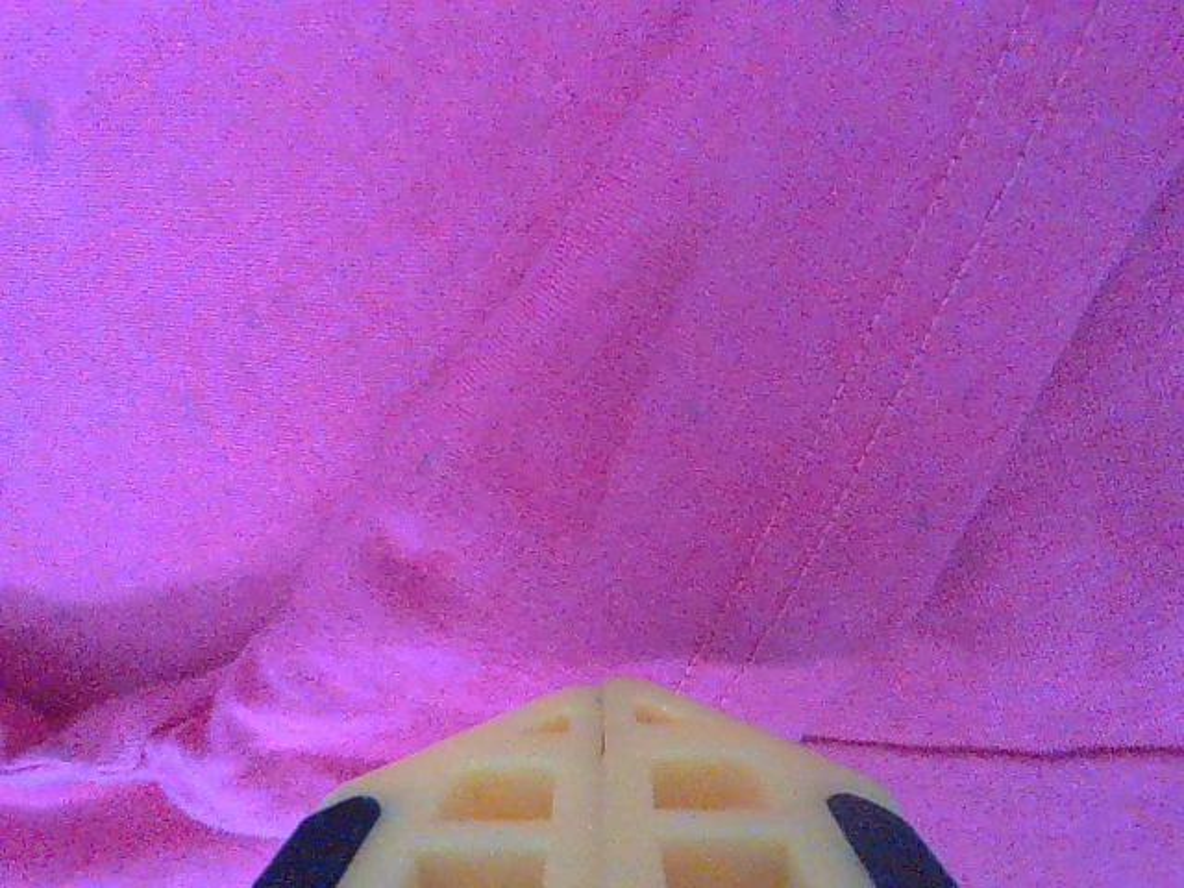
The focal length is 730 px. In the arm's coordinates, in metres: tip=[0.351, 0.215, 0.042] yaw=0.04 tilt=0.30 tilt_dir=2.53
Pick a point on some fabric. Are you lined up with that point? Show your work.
Fabric: pixel (478, 356)
Where the gripper would land: (632, 638)
Offset right in the picture ≈ -0.019 m
Offset up in the picture ≈ 0.046 m
Picture right, in the arm's axes = (cos(yaw), sin(yaw)) = (cos(0.04), sin(0.04)) = (0.999, 0.040)
Picture up, in the arm's axes = (-sin(yaw), cos(yaw)) = (-0.040, 0.999)
Move = offset right × picture right + offset up × picture up = -0.019 × (0.999, 0.040) + 0.046 × (-0.040, 0.999) = (-0.021, 0.045) m
Target = tip + move = (0.351, 0.215) + (-0.021, 0.045) = (0.330, 0.260) m
Distance to move = √((-0.021)² + 0.045²) = 0.050 m
Lined up (within 0.02 m)? 0.050 ≥ 0.02, so no
